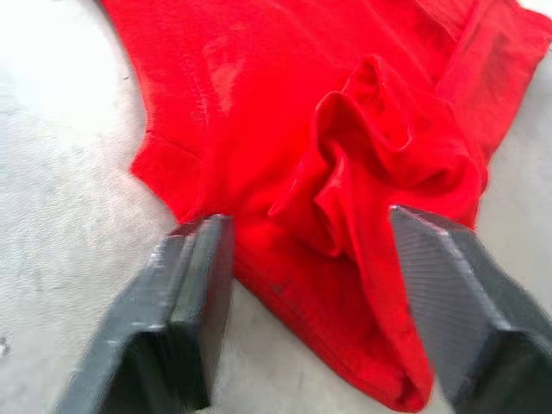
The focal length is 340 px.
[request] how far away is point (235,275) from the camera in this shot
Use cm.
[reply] 9.9 cm from the camera.
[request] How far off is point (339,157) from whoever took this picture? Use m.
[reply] That's 0.110 m.
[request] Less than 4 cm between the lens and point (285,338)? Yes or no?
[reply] No.
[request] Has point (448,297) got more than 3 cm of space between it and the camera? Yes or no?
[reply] Yes.
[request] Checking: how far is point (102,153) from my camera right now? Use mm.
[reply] About 105 mm from the camera.
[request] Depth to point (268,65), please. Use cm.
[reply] The depth is 12.5 cm.
